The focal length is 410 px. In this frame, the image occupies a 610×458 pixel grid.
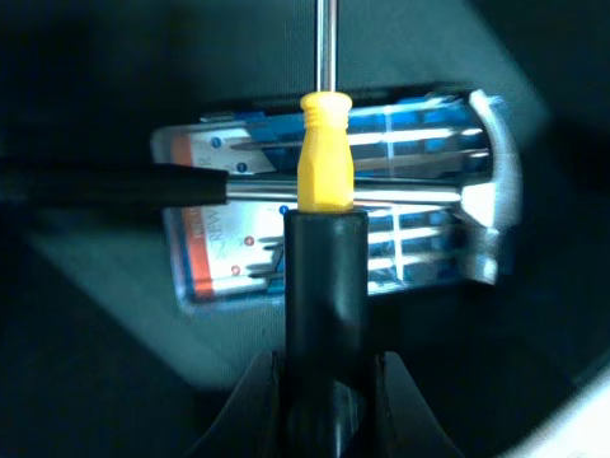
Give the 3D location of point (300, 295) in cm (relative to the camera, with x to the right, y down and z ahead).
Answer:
(-0.1, 1.3, 8.2)

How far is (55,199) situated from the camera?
0.14 meters

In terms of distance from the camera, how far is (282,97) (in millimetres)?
163

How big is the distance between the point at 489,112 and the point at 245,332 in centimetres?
12.9

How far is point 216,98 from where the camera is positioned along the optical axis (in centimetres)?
16.3

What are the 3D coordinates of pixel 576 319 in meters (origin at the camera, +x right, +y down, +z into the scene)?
(0.086, 0.029, 0.124)

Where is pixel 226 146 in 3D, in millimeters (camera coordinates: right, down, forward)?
(-29, -31, 159)

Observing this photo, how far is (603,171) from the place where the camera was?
0.16m

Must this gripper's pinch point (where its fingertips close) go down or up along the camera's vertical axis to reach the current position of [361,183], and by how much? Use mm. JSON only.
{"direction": "up", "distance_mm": 50}

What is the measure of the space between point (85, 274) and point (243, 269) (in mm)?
64

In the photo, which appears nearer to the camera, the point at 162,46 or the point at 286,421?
the point at 286,421

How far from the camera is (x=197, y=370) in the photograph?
0.594 feet

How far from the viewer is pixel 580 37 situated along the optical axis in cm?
12.3

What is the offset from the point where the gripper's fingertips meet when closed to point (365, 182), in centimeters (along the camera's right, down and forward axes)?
(1.5, -5.0, 4.8)

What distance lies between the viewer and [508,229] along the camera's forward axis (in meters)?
0.15

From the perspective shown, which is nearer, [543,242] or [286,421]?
[286,421]

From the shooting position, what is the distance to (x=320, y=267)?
0.08 metres

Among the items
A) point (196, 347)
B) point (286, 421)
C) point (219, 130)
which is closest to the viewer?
point (286, 421)

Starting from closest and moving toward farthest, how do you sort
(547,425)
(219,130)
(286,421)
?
(286,421) → (547,425) → (219,130)

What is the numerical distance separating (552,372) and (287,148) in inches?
4.59

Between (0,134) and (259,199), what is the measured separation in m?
0.10

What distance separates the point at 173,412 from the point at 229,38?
5.81 inches

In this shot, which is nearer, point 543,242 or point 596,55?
point 596,55

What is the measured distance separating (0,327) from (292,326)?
112mm

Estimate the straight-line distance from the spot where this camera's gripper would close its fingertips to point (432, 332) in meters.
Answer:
0.10

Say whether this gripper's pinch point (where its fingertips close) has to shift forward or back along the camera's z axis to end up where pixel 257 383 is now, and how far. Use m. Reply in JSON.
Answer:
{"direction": "back", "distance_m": 0.019}

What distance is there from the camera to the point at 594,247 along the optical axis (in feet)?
0.46
